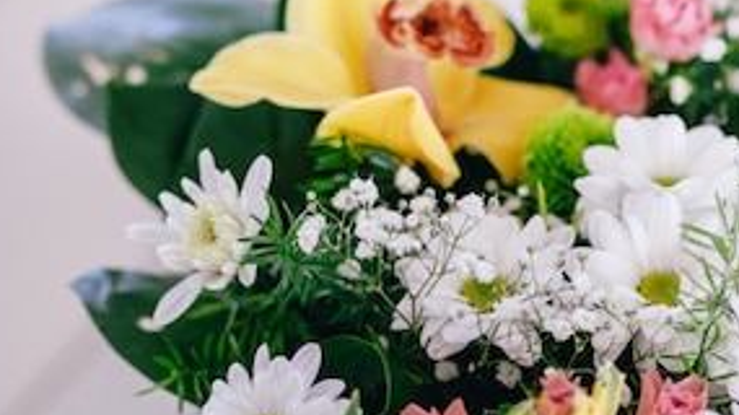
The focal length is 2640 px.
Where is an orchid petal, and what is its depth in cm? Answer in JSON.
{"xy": [278, 73], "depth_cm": 89.3}
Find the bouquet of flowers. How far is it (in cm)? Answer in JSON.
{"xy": [576, 335], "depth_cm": 82.3}
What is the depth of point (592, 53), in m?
0.959
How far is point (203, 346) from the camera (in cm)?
89.0
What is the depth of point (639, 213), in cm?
81.3
